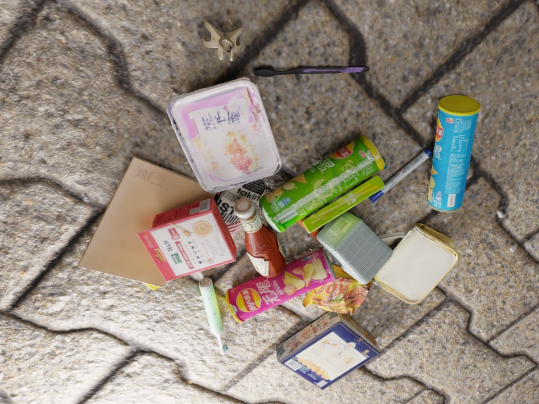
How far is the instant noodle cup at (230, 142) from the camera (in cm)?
80.8
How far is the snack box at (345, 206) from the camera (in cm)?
92.5
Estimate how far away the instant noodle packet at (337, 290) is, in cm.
109.5
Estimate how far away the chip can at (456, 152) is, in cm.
94.2
